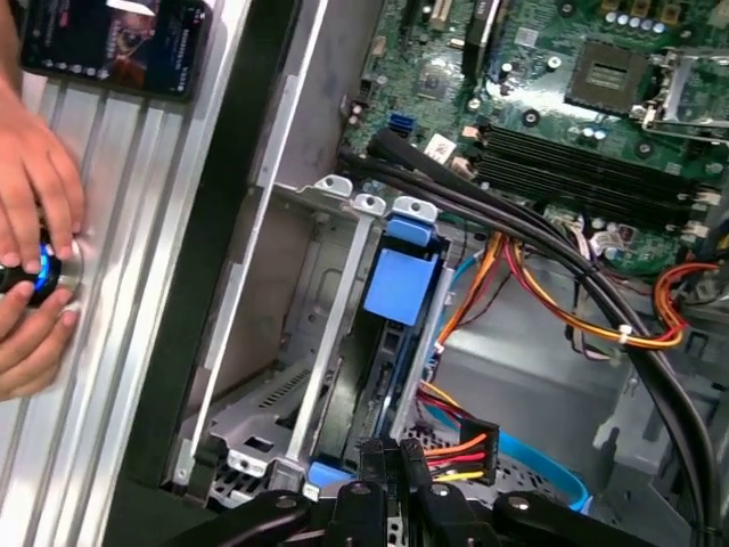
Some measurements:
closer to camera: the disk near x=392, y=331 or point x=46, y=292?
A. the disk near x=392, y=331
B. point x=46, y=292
A
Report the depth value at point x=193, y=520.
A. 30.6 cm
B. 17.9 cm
B
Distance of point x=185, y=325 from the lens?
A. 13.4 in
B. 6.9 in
B
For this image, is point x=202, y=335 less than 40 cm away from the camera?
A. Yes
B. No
A
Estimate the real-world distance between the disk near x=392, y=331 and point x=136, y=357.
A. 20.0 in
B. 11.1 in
B
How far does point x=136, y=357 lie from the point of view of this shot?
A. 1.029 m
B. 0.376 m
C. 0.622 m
B
